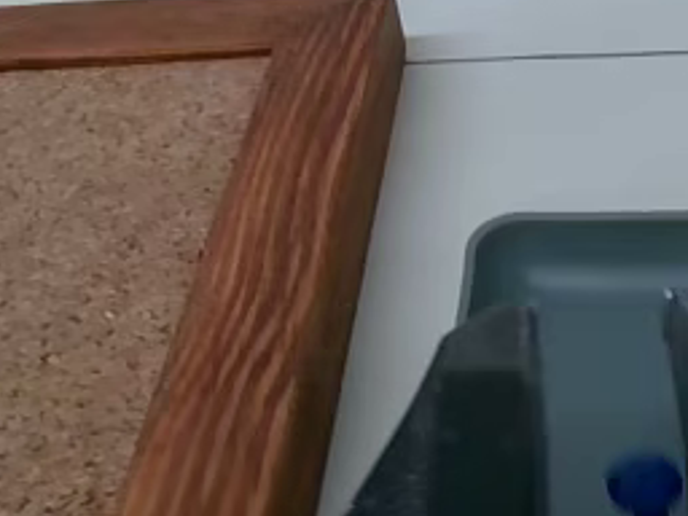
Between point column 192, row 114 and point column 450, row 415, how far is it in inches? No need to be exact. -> 4 inches
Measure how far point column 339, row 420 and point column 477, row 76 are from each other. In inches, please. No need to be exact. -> 3 inches
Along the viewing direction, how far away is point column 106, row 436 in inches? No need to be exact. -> 5 inches
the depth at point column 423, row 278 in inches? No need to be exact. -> 6 inches
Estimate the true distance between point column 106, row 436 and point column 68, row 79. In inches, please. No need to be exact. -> 3 inches
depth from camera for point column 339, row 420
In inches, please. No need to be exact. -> 6 inches
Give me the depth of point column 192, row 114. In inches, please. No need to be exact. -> 7 inches
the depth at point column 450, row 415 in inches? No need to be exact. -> 3 inches
